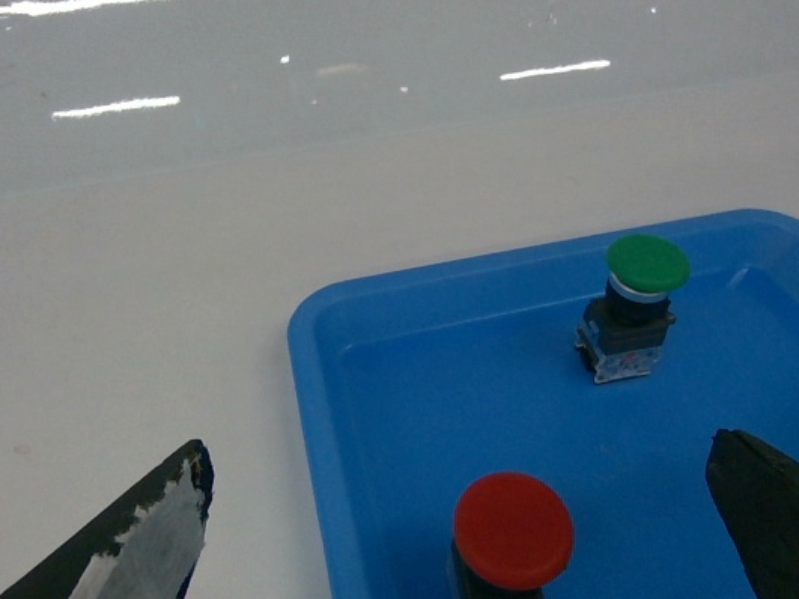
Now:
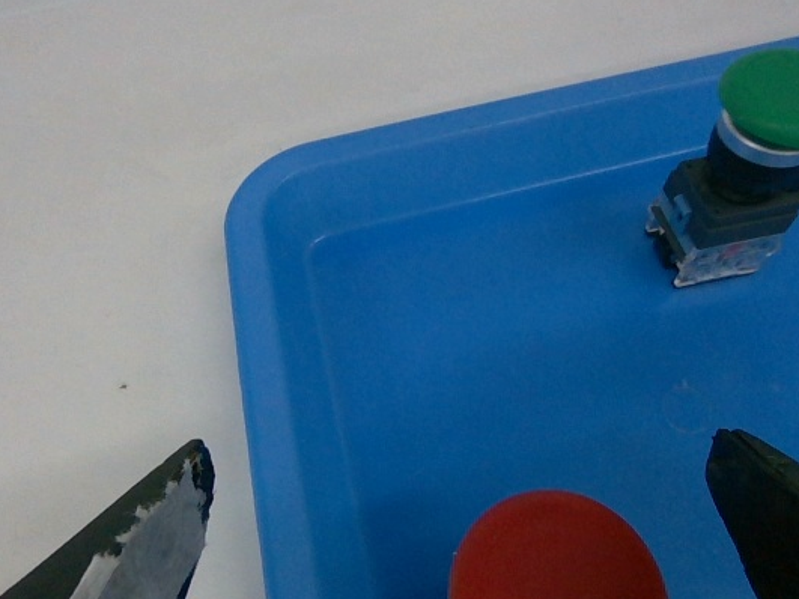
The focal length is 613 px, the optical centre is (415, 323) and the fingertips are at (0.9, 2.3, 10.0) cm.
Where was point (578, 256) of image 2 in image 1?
[529, 362]
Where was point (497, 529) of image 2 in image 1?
[481, 492]
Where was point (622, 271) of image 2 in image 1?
[560, 373]
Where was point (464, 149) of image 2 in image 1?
[448, 289]
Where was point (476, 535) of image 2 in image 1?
[466, 496]
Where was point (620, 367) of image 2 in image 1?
[560, 436]
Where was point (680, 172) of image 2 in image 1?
[591, 306]
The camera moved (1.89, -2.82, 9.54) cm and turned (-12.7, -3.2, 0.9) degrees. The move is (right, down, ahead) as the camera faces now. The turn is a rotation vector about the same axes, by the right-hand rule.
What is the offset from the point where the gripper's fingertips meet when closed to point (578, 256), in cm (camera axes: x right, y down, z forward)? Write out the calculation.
In image 1: (529, 362)
Lens distortion: small
Without the rotation = (529, 362) rotated by (12.7, 3.2, -0.9) degrees = (566, 223)
Shift in y = 223 - 256 = -33 px
Pixels from centre = 223 - 323 = -100 px
Depth = (focal length * move down - pixels from centre * move ahead) / shift = (613 * (-2.82) - (-100) * 9.54) / (-33) = (-1728.66 - (-954)) / (-33) = -774.66 / (-33) = 23.5 cm
Right of the camera = (x - centre x) * depth / focal length = (578 - 415) * 23.5 / 613 = 6.2 cm
Down from the camera = (y - centre y) * depth / focal length = (256 - 323) * 23.5 / 613 = -2.6 cm
From the fingertips = (right, down, depth) - fingertips = (6.2, -2.6, 23.5) - (0.9, 2.3, 10.0) = (5.3, -4.9, 13.5) cm
Between the fingers? no
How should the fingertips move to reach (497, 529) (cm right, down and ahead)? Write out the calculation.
In image 1: (481, 492)
Lens distortion: small
Without the rotation = (481, 492) rotated by (12.7, 3.2, -0.9) degrees = (515, 351)
Shift in y = 351 - 529 = -178 px
Pixels from centre = 351 - 323 = 28 px
Depth = (focal length * move down - pixels from centre * move ahead) / shift = (613 * (-2.82) - 28 * 9.54) / (-178) = (-1728.66 - 267.12) / (-178) = -1995.78 / (-178) = 11.2 cm
Right of the camera = (x - centre x) * depth / focal length = (497 - 415) * 11.2 / 613 = 1.5 cm
Down from the camera = (y - centre y) * depth / focal length = (529 - 323) * 11.2 / 613 = 3.8 cm
From the fingertips = (right, down, depth) - fingertips = (1.5, 3.8, 11.2) - (0.9, 2.3, 10.0) = (0.6, 1.5, 1.2) cm
Between the fingers? no
